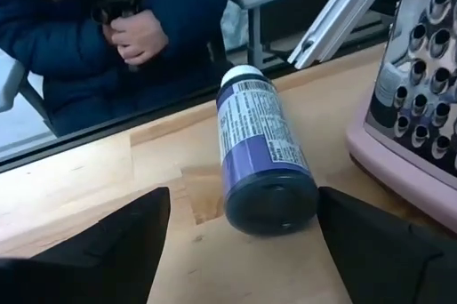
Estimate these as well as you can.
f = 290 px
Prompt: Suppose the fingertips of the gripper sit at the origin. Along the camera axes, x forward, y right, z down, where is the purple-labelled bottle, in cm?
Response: (-1.0, 0.5, -1.7)

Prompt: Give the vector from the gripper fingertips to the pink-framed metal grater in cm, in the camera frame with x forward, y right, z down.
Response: (-2.6, 5.4, -3.3)

